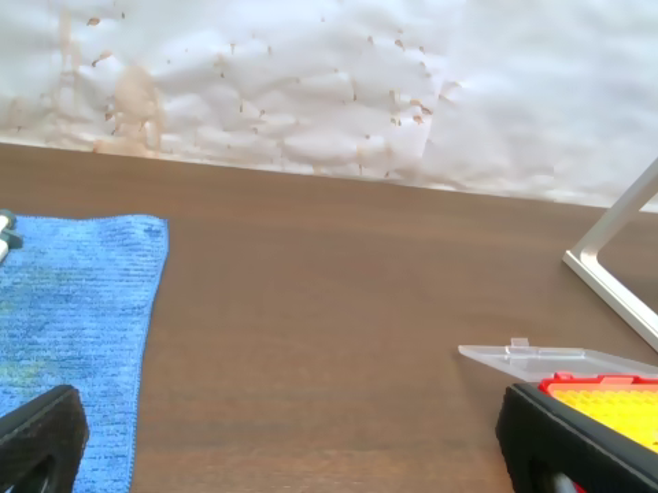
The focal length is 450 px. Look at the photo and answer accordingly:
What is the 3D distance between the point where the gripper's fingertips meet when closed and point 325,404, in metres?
0.214

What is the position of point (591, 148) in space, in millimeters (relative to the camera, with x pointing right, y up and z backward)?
(367, 138, -668)

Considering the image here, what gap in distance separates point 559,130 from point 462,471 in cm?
52.4

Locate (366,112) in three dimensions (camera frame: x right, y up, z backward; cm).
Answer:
(4.7, 17.2, -58.1)

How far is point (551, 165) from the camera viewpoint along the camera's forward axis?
0.671m

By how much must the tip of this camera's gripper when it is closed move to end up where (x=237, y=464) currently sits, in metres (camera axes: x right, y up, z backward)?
(-0.042, -0.089, -0.152)

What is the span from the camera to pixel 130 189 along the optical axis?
476 millimetres

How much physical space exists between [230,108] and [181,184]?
0.381 ft

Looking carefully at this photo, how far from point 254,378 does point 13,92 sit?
45.9cm

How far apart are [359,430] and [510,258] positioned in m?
0.316

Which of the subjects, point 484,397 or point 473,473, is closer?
point 473,473

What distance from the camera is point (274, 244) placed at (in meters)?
0.446

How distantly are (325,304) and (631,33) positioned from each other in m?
0.534

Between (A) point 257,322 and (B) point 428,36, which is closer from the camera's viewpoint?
(A) point 257,322

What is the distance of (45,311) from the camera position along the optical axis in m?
0.301

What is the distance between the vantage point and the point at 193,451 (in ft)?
0.813

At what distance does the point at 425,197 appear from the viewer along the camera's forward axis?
619mm

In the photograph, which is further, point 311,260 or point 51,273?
point 311,260

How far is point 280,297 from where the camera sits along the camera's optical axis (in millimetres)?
379

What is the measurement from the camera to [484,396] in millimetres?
338

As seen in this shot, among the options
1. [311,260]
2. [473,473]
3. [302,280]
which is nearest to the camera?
[473,473]

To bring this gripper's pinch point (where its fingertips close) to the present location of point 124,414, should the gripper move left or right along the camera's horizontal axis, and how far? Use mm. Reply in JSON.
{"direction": "left", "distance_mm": 112}

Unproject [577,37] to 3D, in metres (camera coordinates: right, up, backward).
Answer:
(0.305, 0.259, -0.583)

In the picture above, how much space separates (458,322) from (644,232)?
0.428m

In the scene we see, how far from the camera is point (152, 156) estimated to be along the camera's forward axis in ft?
1.819

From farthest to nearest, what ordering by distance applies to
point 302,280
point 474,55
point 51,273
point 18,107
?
point 474,55 > point 18,107 > point 302,280 > point 51,273

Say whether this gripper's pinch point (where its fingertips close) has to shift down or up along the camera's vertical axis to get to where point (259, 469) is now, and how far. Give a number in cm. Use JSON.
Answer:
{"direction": "down", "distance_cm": 9.1}
